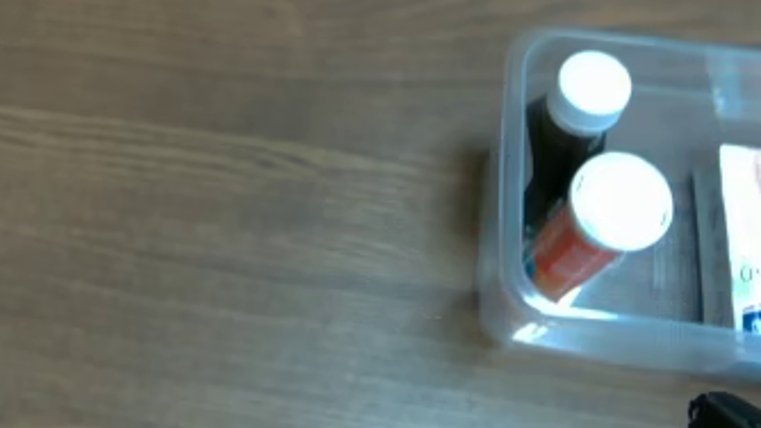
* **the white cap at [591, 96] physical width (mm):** 27
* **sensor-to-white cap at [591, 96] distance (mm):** 294
